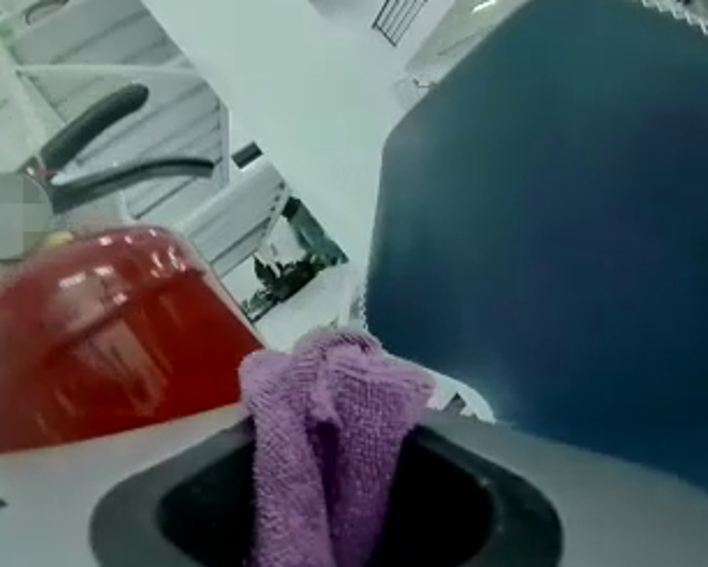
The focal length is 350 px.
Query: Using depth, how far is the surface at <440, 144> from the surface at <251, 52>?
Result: Roughly 22.8 inches
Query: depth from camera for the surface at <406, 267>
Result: Roughly 12.6 inches
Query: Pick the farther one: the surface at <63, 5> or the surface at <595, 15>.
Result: The surface at <63, 5>
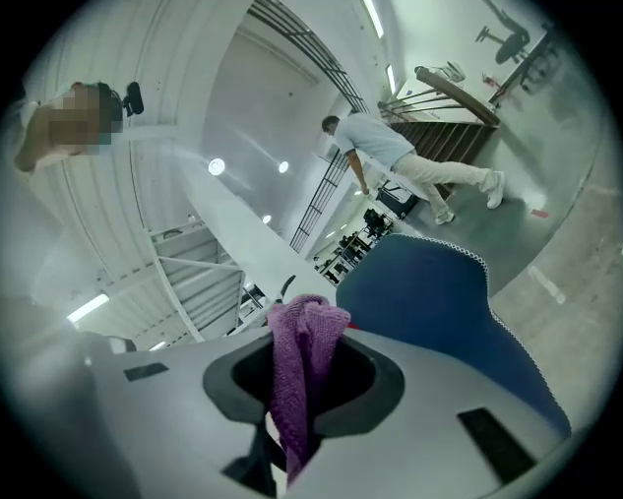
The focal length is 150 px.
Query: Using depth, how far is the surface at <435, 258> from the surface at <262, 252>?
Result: Roughly 30.7 inches
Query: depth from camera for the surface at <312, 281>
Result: Roughly 32.2 inches
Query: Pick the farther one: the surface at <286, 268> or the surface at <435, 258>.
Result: The surface at <286, 268>
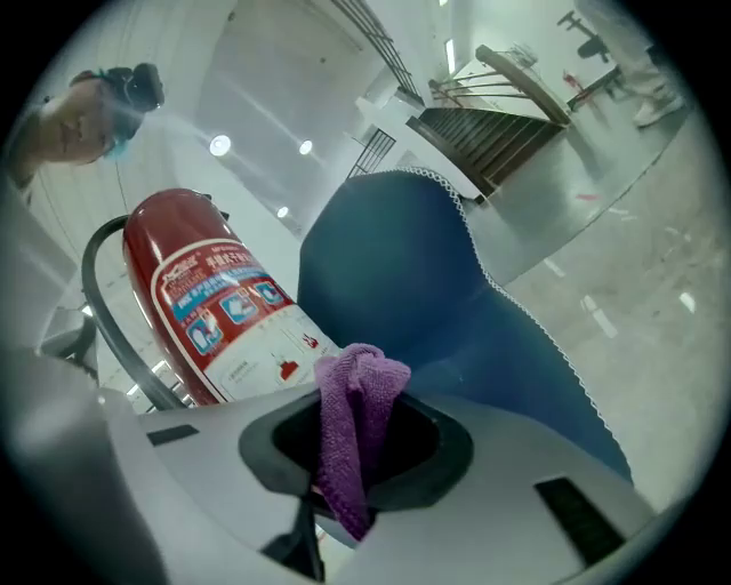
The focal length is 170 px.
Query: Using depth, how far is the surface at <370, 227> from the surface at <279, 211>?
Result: Roughly 255.7 inches
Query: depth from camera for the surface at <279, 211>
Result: Roughly 213.0 inches
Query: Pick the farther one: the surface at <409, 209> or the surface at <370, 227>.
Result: The surface at <370, 227>
